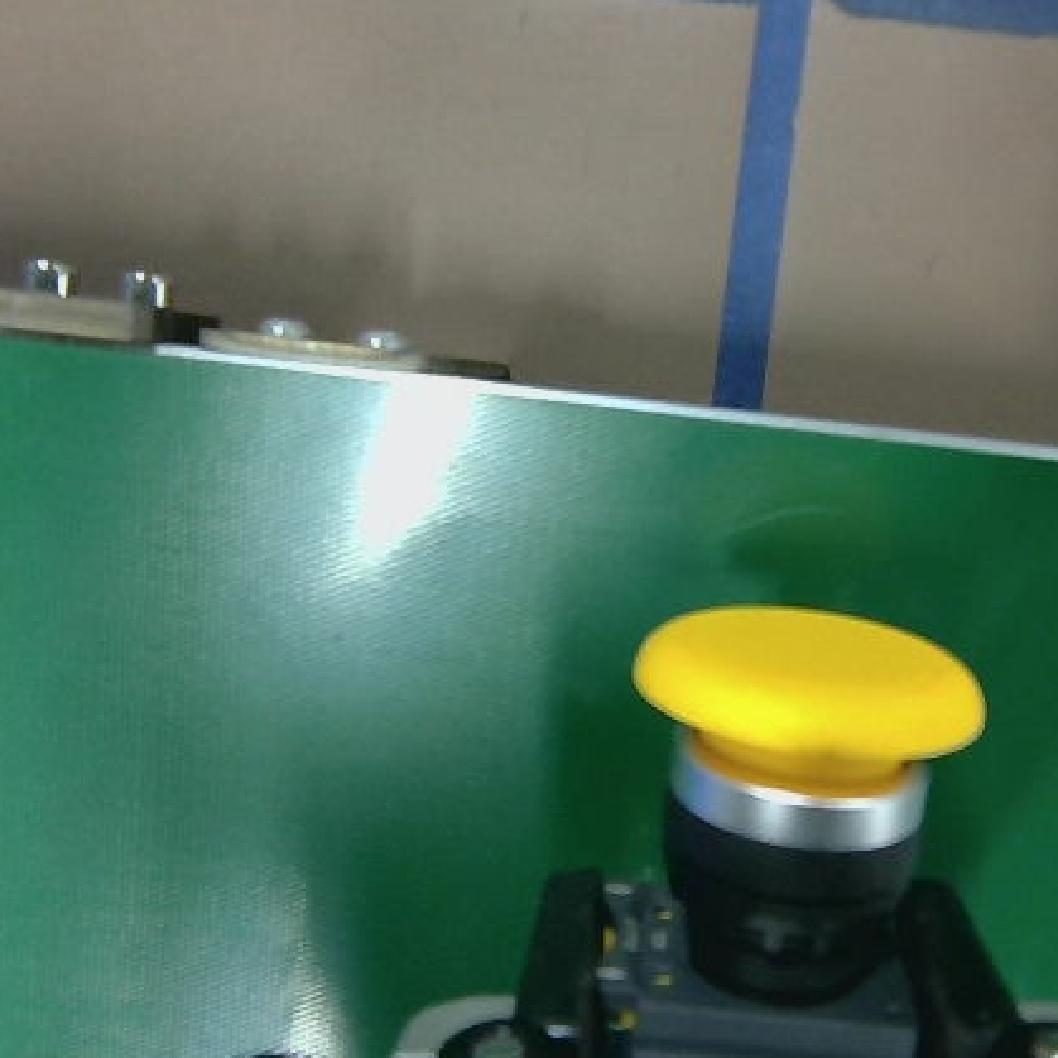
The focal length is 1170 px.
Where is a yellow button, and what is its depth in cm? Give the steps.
Pixel: (801, 698)
Edges: (633, 671), (980, 729)
Size in the image = sqrt((980 - 633)^2 + (729 - 671)^2) = 352 px
Actual size ≈ 4.2 cm
Depth = focal length * actual size / size in the image = 1170 * 4.2 / 352 = 14.0 cm
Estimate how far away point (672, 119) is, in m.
0.229
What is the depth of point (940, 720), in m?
0.138
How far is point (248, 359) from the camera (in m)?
0.173
